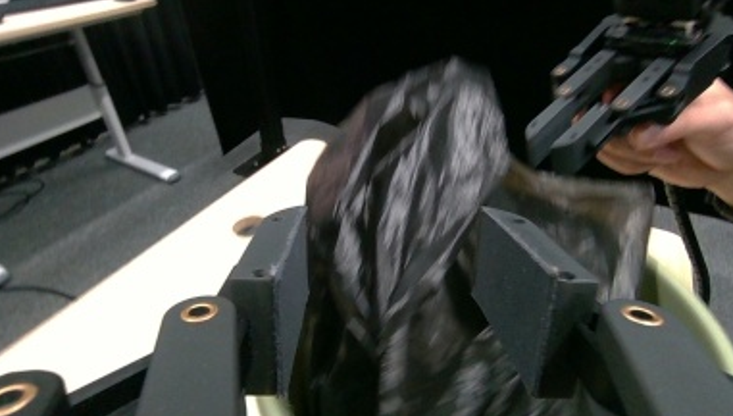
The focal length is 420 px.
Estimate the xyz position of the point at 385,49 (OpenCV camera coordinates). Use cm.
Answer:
(6.4, -53.5, 140.9)

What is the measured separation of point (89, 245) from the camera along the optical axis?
149.6 cm

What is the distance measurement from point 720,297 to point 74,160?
263.4 centimetres

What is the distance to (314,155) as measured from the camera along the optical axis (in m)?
0.715

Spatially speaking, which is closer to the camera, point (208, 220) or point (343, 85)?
point (208, 220)

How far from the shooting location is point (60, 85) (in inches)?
76.79

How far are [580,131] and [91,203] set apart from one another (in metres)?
1.962

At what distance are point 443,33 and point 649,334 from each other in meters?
1.321

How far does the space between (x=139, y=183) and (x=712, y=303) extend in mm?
2114

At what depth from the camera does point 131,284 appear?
0.484 meters

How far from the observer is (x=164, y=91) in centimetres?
243.3

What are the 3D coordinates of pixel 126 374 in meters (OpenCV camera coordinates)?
(-0.037, 0.025, 0.062)

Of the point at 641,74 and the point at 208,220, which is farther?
the point at 208,220

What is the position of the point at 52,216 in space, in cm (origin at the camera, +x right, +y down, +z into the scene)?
(-128.3, 3.5, 165.2)

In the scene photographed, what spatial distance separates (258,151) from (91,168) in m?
0.804

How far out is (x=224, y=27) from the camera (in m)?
1.454

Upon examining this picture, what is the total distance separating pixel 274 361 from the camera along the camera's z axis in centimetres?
7.4

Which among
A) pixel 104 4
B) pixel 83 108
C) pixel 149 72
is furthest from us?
pixel 149 72

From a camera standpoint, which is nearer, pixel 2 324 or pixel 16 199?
pixel 2 324

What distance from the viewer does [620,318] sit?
66 millimetres

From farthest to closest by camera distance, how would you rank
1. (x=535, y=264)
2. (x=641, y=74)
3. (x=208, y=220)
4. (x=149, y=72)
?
1. (x=149, y=72)
2. (x=208, y=220)
3. (x=641, y=74)
4. (x=535, y=264)

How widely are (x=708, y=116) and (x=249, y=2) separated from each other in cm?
148.8

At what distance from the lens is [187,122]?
2321 millimetres
